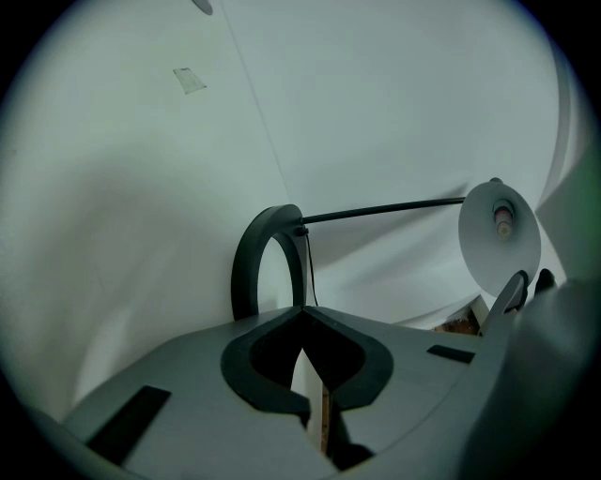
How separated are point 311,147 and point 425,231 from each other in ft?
1.147

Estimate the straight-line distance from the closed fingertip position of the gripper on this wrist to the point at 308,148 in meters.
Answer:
0.222

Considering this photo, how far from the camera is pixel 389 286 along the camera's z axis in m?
0.409

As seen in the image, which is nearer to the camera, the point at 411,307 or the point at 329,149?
the point at 329,149

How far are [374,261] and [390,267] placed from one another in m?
0.073

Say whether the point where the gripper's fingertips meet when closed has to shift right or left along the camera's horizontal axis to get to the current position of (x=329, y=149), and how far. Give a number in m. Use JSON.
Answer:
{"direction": "right", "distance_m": 0.040}

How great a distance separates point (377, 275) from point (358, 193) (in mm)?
281

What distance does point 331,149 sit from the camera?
8.17 inches

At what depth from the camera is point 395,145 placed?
0.629 ft

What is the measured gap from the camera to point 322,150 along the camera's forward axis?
8.24 inches

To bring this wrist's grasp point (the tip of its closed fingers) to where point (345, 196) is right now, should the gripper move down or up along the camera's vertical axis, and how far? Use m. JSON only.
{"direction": "up", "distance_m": 0.134}

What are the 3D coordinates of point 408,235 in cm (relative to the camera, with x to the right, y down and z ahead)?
(27.6, -0.5, 31.1)

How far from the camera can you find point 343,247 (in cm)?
33.6

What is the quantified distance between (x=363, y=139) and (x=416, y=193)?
0.166 meters

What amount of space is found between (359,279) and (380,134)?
38.2 centimetres

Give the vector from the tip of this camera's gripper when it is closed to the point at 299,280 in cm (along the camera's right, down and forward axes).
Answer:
(-0.9, 1.4, 10.6)

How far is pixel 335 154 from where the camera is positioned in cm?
21.2

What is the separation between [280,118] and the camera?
0.586 ft

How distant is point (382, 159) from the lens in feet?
0.691

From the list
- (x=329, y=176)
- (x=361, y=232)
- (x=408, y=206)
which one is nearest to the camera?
(x=408, y=206)

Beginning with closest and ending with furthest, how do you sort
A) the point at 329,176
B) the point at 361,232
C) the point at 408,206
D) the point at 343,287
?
the point at 408,206
the point at 329,176
the point at 361,232
the point at 343,287

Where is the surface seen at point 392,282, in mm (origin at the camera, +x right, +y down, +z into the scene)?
(307, 150, 412)

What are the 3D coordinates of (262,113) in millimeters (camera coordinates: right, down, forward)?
(-58, -192, 173)

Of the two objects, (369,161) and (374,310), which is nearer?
(369,161)

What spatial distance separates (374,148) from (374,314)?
0.421m

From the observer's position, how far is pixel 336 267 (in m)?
0.381

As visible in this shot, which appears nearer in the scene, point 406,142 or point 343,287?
point 406,142
